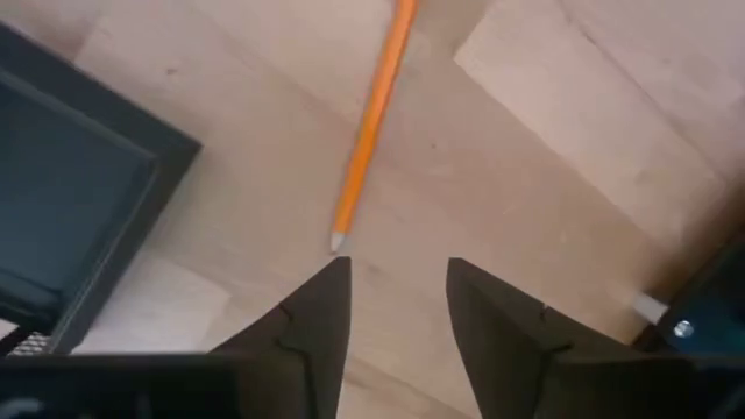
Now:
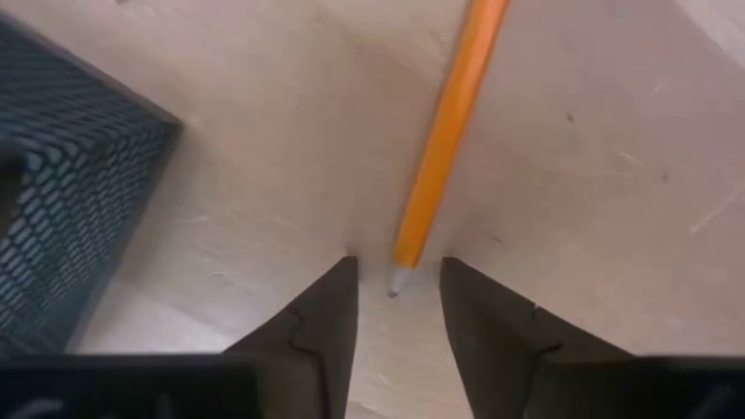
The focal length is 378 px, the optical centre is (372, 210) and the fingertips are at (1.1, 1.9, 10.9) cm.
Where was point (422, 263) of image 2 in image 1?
[352, 232]
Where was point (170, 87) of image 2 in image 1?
[196, 123]
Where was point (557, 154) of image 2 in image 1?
[428, 165]
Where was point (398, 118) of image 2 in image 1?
[335, 143]
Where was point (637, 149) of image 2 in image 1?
[472, 164]
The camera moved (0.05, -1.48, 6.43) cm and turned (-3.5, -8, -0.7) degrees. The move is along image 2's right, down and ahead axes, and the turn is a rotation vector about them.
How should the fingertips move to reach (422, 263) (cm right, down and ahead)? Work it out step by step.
In image 1: (352, 232)
Lens distortion: small
Without the rotation = (352, 232) rotated by (3.5, 8, 0.7) degrees = (405, 209)
Parallax in y = 209 − 263 = -54 px
Pixels from centre = 209 − 210 = -1 px
Depth = (focal length × move down − pixels from centre × move ahead) / parallax = (378 × (-1.48) − (-1) × 6.43) / (-54) = (-559.44 − (-6.43)) / (-54) = -553.01 / (-54) = 10.2 cm
Right of the camera = (x − centre x) × depth / focal length = (422 − 372) × 10.2 / 378 = 1.3 cm
Down from the camera = (y − centre y) × depth / focal length = (263 − 210) × 10.2 / 378 = 1.4 cm
From the fingertips = (right, down, depth) − fingertips = (1.3, 1.4, 10.2) − (1.1, 1.9, 10.9) = (0.2, -0.5, -0.7) cm
If I closed now, would that point be between the fingertips? yes
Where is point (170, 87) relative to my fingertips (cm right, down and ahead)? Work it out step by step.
In image 1: (196, 123)
Lens distortion: small
Without the rotation = (196, 123) rotated by (3.5, 8, 0.7) degrees = (256, 102)
Parallax in x = 256 − 170 = 86 px
Pixels from centre = 256 − 372 = -116 px
Depth = (focal length × move right − pixels from centre × move ahead) / parallax = (378 × 0.05 − (-116) × 6.43) / 86 = (18.9 − (-745.88)) / 86 = 764.78 / 86 = 8.9 cm
Right of the camera = (x − centre x) × depth / focal length = (170 − 372) × 8.9 / 378 = -4.8 cm
Down from the camera = (y − centre y) × depth / focal length = (87 − 210) × 8.9 / 378 = -2.9 cm
From the fingertips = (right, down, depth) − fingertips = (-4.8, -2.9, 8.9) − (1.1, 1.9, 10.9) = (-5.9, -4.8, -2.0) cm
If I closed now, would that point be between the fingertips? no
